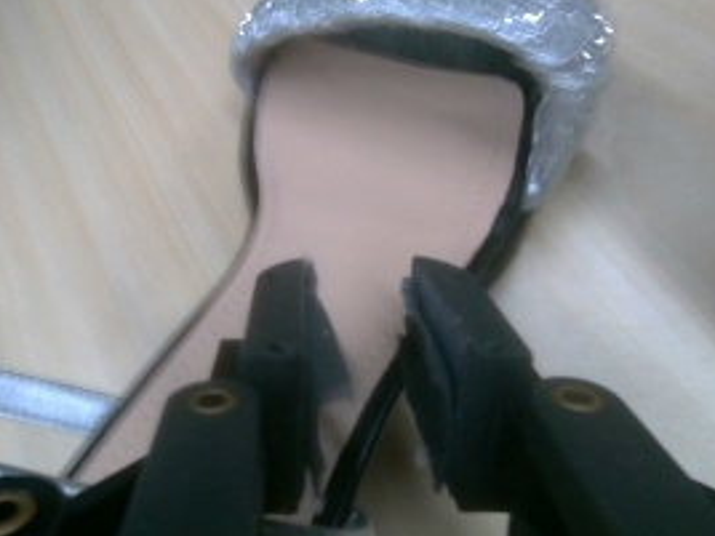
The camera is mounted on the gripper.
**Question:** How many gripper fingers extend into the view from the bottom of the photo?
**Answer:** Two

**Question:** How far back from the lens is the point at (100,238)? [inches] Digits only.
**Answer:** 7.6

**Question:** So how much further back is the point at (268,273) than the point at (468,433), then? [inches] Digits only.
**Answer:** 1.0

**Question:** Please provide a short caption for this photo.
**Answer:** Robot gripper positioned over a silver sandal

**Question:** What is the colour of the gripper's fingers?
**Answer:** Black

**Question:** At what distance from the camera does the sole at (382,401) appear? [inches] Digits only.
**Answer:** 4.8

